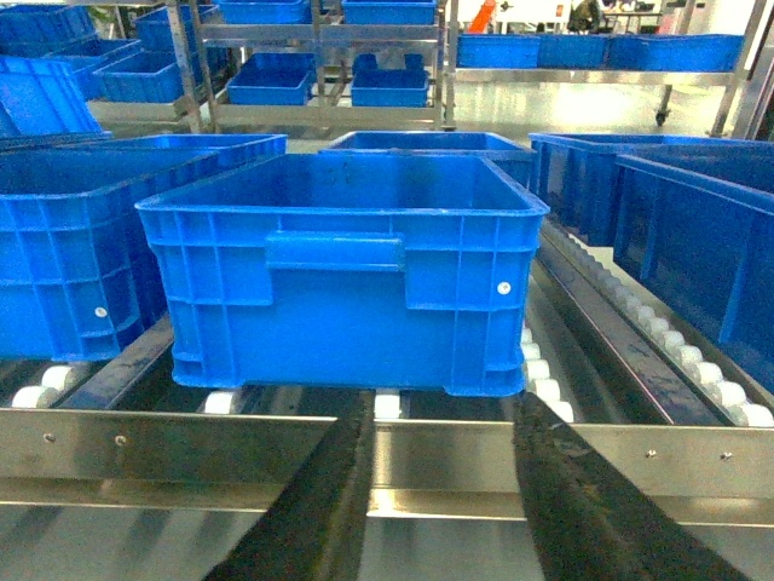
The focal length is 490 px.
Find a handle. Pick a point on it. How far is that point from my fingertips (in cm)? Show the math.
Where the fingertips would meet: at (438, 410), depth ≈ 10.1 cm
Handle: at (292, 251), depth ≈ 35.8 cm
Forward = object depth − fingertip depth = 35.8 − 10.1 = 25.7 cm
Right of the fingertips ≈ -8.5 cm
Down from the fingertips ≈ -6.0 cm
Distance = √(forward² + right² + down²) = √(25.7² + (-8.5)² + (-6.0)²) = 27.7 cm
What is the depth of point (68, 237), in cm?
41.9
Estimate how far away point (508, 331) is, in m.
0.398
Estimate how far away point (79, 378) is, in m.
0.467
